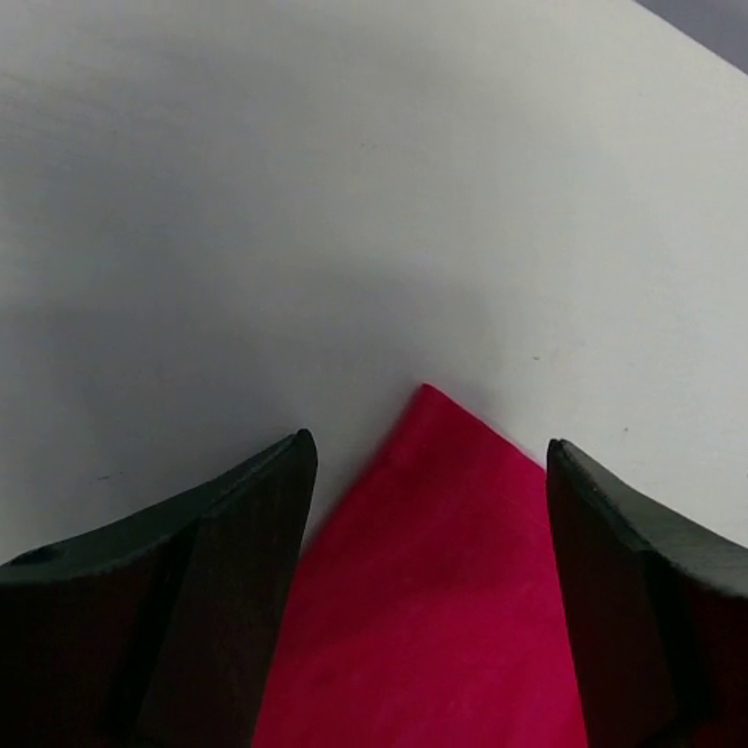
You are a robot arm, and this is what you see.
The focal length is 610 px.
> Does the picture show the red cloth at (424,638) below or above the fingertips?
below
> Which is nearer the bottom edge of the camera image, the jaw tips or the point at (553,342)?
the jaw tips
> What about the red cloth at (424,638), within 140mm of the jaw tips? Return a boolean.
true
